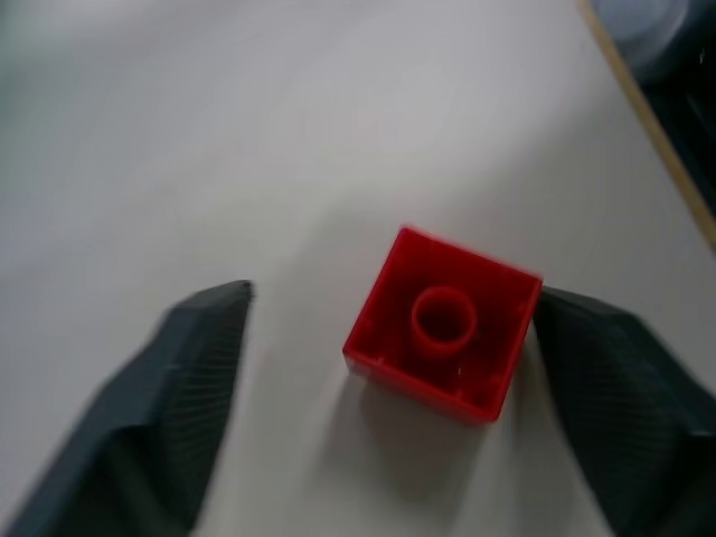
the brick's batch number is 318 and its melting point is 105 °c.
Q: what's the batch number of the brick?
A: 318
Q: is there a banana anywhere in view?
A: no, there isn't one
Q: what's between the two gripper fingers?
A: a red toy brick
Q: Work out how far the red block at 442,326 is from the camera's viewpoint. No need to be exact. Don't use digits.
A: one hundred one millimetres
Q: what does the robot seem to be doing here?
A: it seems to be lining up its gripper to pick up a small toy brick.
